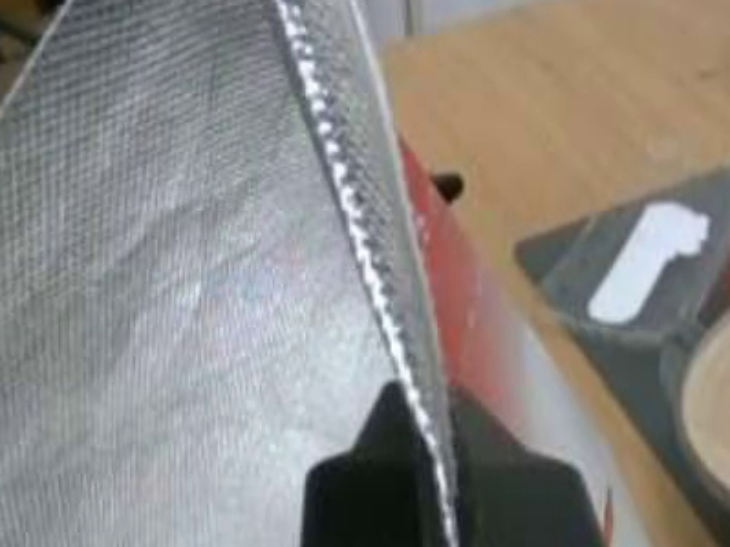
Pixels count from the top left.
Of pixel (710,48) and pixel (260,81), which sits deeper in the scene?
A: pixel (260,81)
B: pixel (710,48)
-> B: pixel (710,48)
From where this photo was taken, how far away is pixel (661,88)?
A: 793 mm
B: 396 mm
-> A: 793 mm
please estimate depth for pixel (597,11)
A: 434 mm
B: 925 mm
-> B: 925 mm
Please compare pixel (571,83) and pixel (187,110) and say which is nearer to the camera.
A: pixel (571,83)
B: pixel (187,110)
-> B: pixel (187,110)
Depth estimate for pixel (646,445), please.
A: 268 mm
B: 496 mm
C: 78 mm
D: 145 mm
-> B: 496 mm
Could you work out the distance between pixel (187,110) and pixel (661,88)?
A: 336 mm
B: 705 mm
C: 161 mm
-> B: 705 mm
